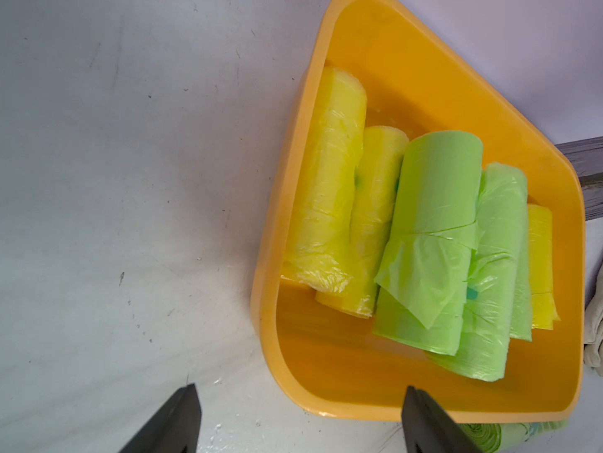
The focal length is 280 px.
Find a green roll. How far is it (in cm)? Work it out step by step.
Pixel: (478, 360)
Edge pixels: (462, 374), (524, 174)
Size in pixels = sqrt((524 - 462)^2 + (374 - 174)^2) = 209 px
True size: about 13.6 cm
Depth = focal length * true size / size in pixels = 280 * 13.6 / 209 = 18.2 cm
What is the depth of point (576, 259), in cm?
30.5
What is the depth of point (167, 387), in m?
0.170
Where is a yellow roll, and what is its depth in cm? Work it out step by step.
Pixel: (383, 139)
Edge pixels: (342, 310), (396, 128)
Size in pixels = sqrt((396 - 342)^2 + (310 - 128)^2) = 190 px
True size: about 13.0 cm
Depth = focal length * true size / size in pixels = 280 * 13.0 / 190 = 19.2 cm
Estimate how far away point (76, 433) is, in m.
0.149
